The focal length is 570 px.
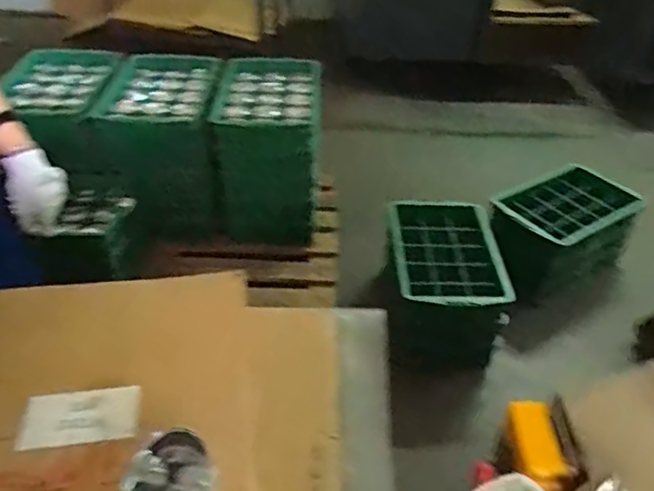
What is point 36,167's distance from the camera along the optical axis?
1098 millimetres

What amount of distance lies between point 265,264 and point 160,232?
37.0 cm

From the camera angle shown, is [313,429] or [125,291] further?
[125,291]

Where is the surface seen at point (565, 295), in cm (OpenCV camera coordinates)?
(85.8, 17.9, 201.8)

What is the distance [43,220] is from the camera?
1.17 metres

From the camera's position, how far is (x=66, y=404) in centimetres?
65.3

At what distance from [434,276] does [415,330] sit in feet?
0.68

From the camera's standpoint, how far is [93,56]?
1.87 m

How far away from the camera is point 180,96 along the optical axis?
6.072ft

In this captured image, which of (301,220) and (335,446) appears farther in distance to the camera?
(301,220)

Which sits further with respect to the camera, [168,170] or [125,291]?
[168,170]

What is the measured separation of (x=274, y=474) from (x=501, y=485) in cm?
31.9

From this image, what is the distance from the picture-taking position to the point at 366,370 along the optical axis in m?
0.71

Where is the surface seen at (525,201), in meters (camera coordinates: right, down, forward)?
(0.703, -0.154, 1.995)

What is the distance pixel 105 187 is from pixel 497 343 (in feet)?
4.46

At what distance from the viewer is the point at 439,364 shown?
169.4 centimetres

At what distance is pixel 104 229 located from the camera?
1.63 meters

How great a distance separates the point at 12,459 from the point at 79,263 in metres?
1.13

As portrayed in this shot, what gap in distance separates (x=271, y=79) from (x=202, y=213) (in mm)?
518

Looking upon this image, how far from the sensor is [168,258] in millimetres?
1938

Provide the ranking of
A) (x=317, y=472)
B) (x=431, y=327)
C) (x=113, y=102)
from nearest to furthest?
(x=317, y=472) → (x=431, y=327) → (x=113, y=102)

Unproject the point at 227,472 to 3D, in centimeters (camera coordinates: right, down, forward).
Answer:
(-10.1, 23.0, 57.2)

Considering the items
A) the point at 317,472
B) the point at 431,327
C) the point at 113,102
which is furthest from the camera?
the point at 113,102
